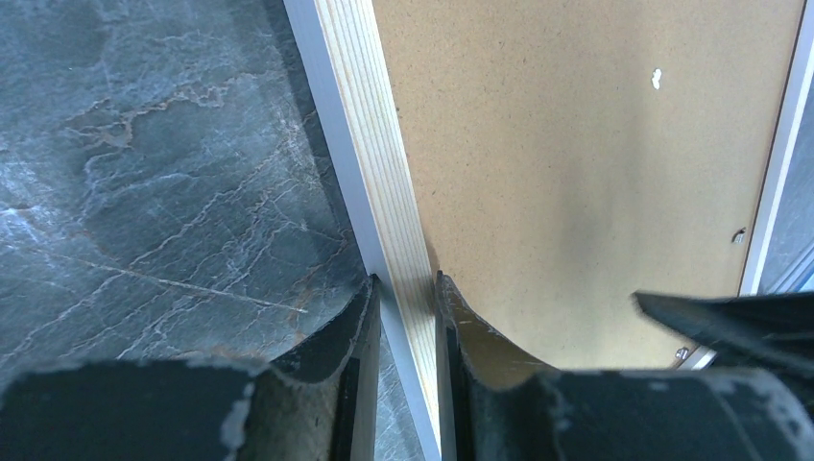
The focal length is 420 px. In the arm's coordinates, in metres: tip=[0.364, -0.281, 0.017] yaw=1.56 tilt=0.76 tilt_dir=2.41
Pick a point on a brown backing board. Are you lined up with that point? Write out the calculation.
Brown backing board: pixel (586, 172)
Where the gripper would land if it went straight down: (394, 273)
Offset right in the picture ≈ 0.102 m
Offset up in the picture ≈ 0.029 m
Picture right, in the arm's axes = (cos(yaw), sin(yaw)) = (cos(1.56), sin(1.56)) = (0.011, 1.000)
Picture up, in the arm's axes = (-sin(yaw), cos(yaw)) = (-1.000, 0.011)
Move = offset right * picture right + offset up * picture up = 0.102 * (0.011, 1.000) + 0.029 * (-1.000, 0.011) = (-0.028, 0.102) m
New position = tip + move = (0.364, -0.281) + (-0.028, 0.102) = (0.336, -0.179) m
Distance to move = sqrt((-0.028)^2 + 0.102^2) = 0.106 m
Lined up (within 0.02 m)? 0.106 >= 0.02, so no
